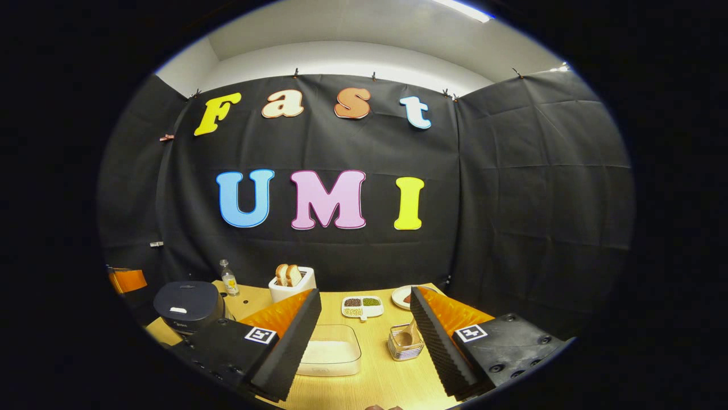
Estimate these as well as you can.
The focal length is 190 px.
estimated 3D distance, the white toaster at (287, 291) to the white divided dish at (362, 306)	0.306 m
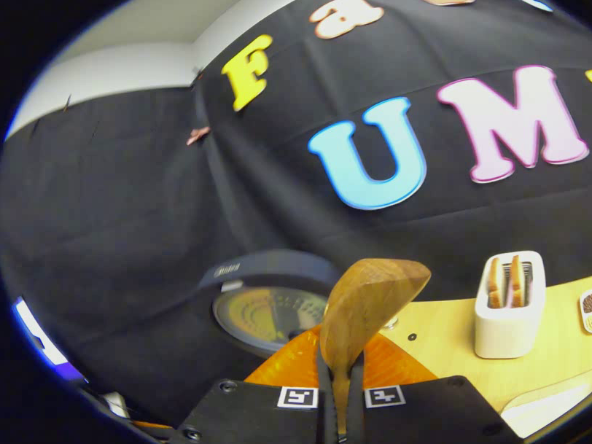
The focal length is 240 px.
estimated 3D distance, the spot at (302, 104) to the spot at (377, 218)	0.490 m
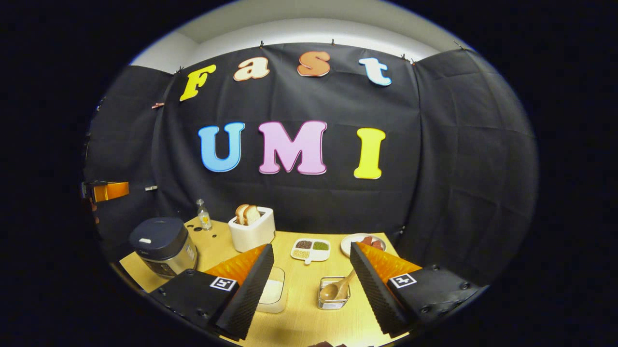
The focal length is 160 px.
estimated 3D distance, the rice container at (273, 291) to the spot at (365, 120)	0.994 m
